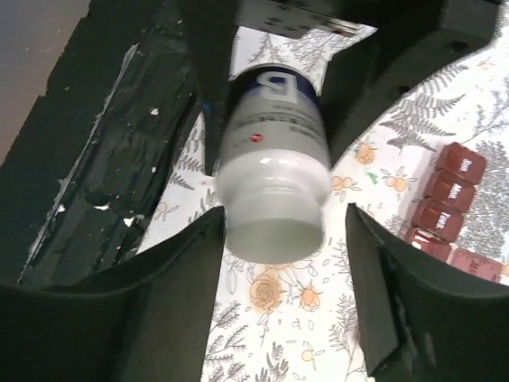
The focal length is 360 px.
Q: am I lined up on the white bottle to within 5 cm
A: Yes
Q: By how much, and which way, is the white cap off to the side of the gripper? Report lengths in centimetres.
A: left by 0.4
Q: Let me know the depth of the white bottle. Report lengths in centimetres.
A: 13.5
